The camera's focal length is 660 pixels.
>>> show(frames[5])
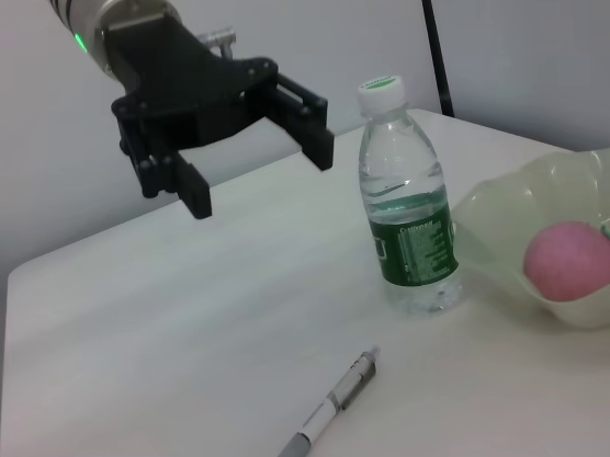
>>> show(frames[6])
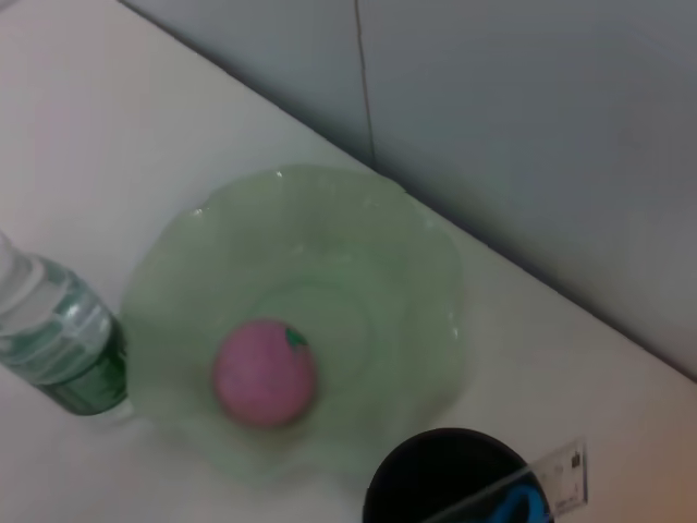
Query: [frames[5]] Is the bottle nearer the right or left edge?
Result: right
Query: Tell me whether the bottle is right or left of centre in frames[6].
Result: left
